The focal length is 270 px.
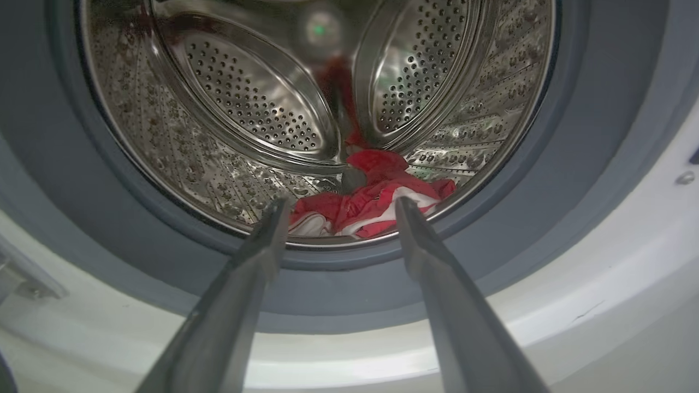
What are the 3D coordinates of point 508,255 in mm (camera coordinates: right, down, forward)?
(110, 46, 182)

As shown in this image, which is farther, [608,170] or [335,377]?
[335,377]

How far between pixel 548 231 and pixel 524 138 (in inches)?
2.65

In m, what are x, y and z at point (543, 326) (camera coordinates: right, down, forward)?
(0.166, 0.117, 0.220)

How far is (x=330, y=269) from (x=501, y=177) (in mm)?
171

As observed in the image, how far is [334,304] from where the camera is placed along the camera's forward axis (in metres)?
0.225

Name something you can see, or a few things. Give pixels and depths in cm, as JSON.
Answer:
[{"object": "red clothes", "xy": [377, 166], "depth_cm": 50.3}]

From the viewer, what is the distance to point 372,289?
23.2 centimetres

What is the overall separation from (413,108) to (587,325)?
404mm

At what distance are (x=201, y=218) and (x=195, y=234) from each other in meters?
0.022

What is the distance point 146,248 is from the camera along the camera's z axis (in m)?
0.182

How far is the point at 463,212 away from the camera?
9.19 inches

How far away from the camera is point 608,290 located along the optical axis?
192 mm

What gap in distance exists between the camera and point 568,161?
0.152 m

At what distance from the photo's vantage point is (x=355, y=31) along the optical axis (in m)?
0.419

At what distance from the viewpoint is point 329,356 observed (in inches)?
10.36

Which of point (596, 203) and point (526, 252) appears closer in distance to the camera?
point (596, 203)
